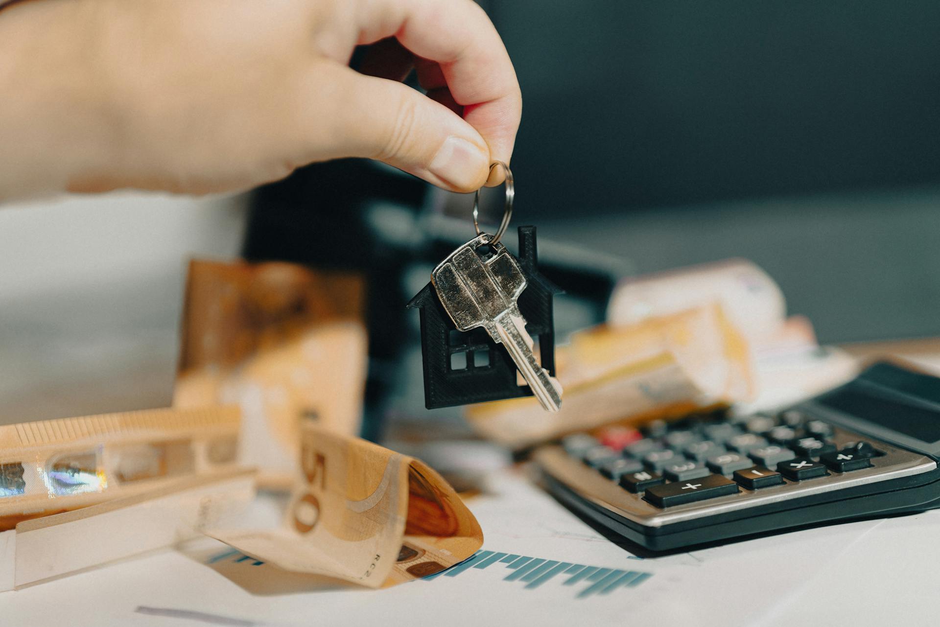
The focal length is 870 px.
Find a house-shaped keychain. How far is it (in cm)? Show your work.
Location: (476, 349)
Endpoints: (425, 400), (547, 279)
Apparent size = sqrt((547 - 425)^2 + (400 - 279)^2) = 172 px
Physical size ≈ 5.1 cm
Depth = focal length * physical size / apparent size = 870 * 5.1 / 172 = 25.8 cm
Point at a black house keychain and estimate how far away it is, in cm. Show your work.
Location: (486, 318)
Endpoints: (482, 401), (501, 164)
Apparent size = sqrt((501 - 482)^2 + (401 - 164)^2) = 238 px
Physical size ≈ 7.0 cm
Depth = focal length * physical size / apparent size = 870 * 7.0 / 238 = 25.6 cm
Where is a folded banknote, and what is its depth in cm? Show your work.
Location: (363, 517)
Endpoints: (207, 532), (476, 521)
Apparent size = sqrt((476 - 207)^2 + (532 - 521)^2) = 269 px
Physical size ≈ 7.9 cm
Depth = focal length * physical size / apparent size = 870 * 7.9 / 269 = 25.6 cm
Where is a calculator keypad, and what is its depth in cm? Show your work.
Location: (717, 455)
Endpoints: (571, 455), (881, 452)
Apparent size = sqrt((881 - 571)^2 + (455 - 452)^2) = 310 px
Physical size ≈ 10.0 cm
Depth = focal length * physical size / apparent size = 870 * 10.0 / 310 = 28.1 cm
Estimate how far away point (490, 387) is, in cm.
26.1
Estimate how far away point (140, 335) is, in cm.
36.8
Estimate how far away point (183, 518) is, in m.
0.267
